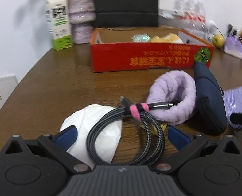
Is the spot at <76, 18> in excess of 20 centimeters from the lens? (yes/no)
yes

